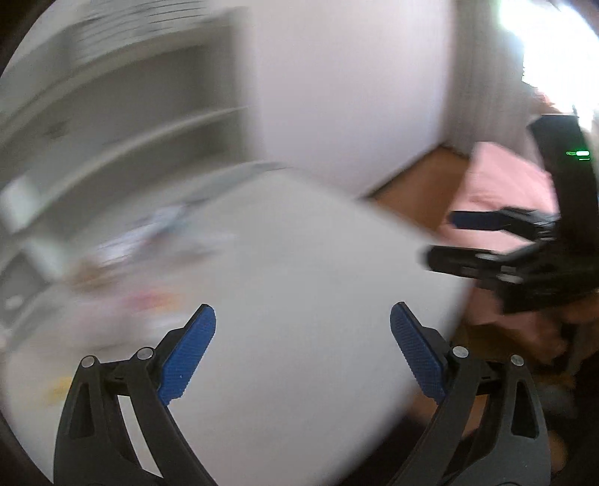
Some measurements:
What's the camera depth reading for the white table at x=299, y=269? 26.3cm from the camera.
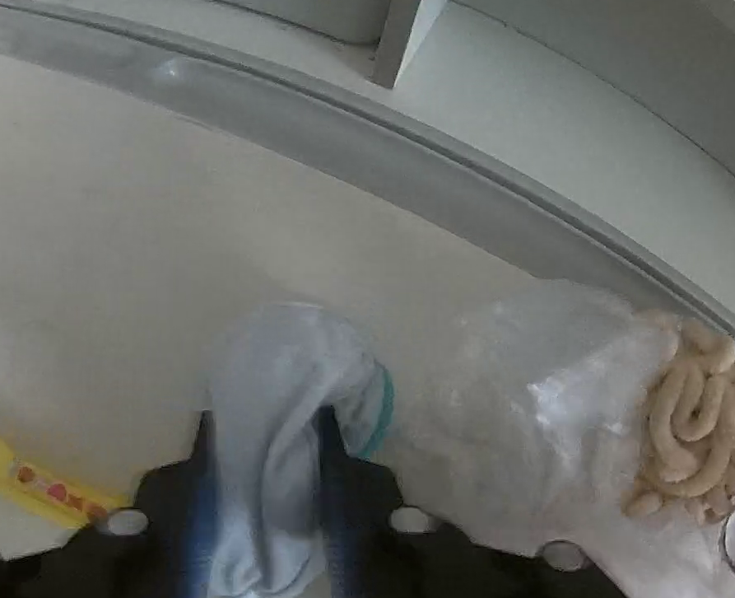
What's the camera depth reading for the surface at x=132, y=465? 12.2cm from the camera.
